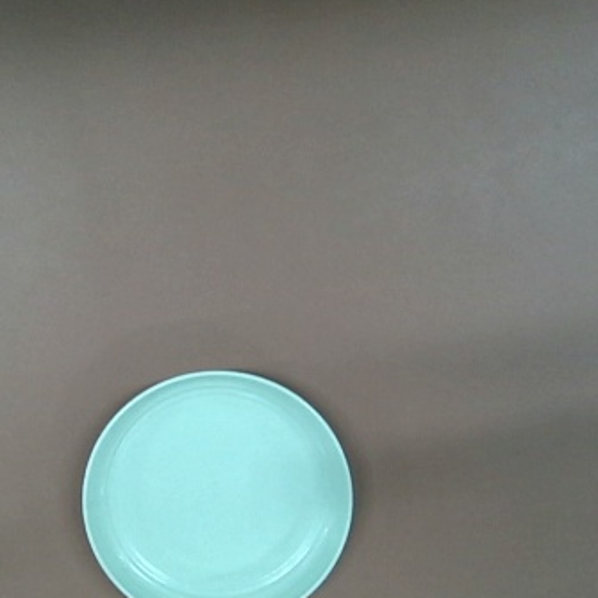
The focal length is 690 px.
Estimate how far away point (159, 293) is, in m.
0.509
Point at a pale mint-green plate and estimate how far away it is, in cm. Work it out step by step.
Position in the image: (218, 498)
Edge pixels: (124, 407), (310, 592)
Size in the image = sqrt((310 - 124)**2 + (592 - 407)**2) = 262 px
Actual size ~ 19.7 cm
Depth = focal length * actual size / size in the image = 690 * 19.7 / 262 = 51.9 cm
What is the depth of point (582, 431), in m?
0.518
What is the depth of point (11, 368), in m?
0.519
